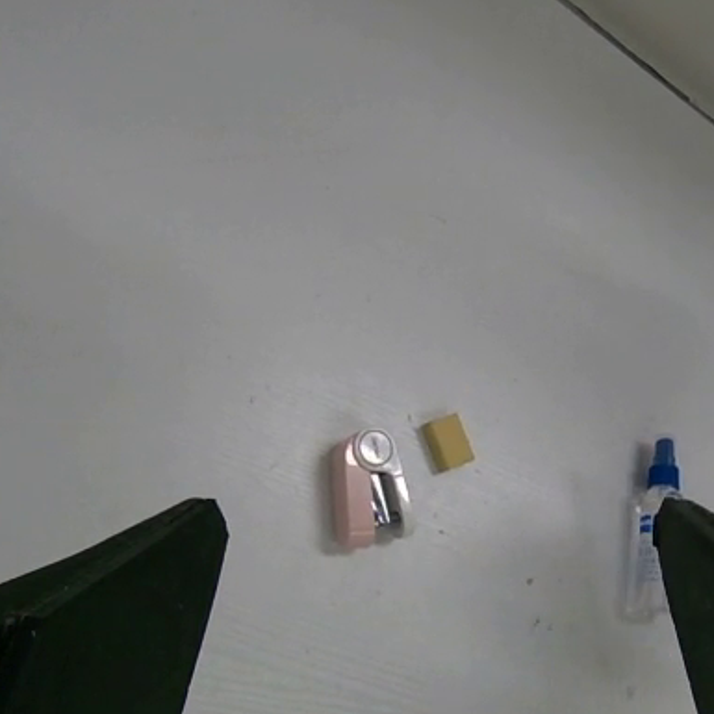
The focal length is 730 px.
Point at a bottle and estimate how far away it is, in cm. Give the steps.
Pixel: (644, 598)
Edges: (642, 621), (660, 440)
Apparent span = sqrt((660 - 642)**2 + (621 - 440)**2) = 182 px
Real span ~ 13.1 cm
Depth = focal length * real span / apparent span = 730 * 13.1 / 182 = 52.5 cm
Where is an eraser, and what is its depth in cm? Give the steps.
Pixel: (444, 433)
Edges: (438, 420), (457, 466)
Apparent span = sqrt((457 - 438)**2 + (466 - 420)**2) = 50 px
Real span ~ 3.1 cm
Depth = focal length * real span / apparent span = 730 * 3.1 / 50 = 45.3 cm
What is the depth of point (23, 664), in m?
0.08
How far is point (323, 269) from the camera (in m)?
0.44
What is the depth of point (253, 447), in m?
0.40
